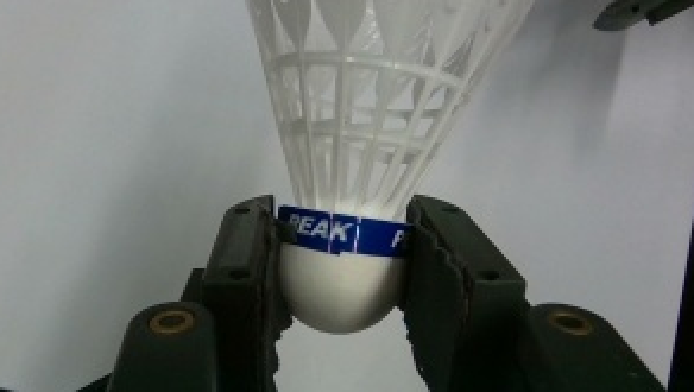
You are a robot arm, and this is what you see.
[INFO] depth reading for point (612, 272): 0.277 meters
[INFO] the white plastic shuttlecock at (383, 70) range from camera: 0.071 meters
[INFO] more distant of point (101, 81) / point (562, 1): point (562, 1)
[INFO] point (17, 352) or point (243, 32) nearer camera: point (17, 352)
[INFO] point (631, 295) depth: 0.275 meters
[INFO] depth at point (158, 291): 0.243 meters
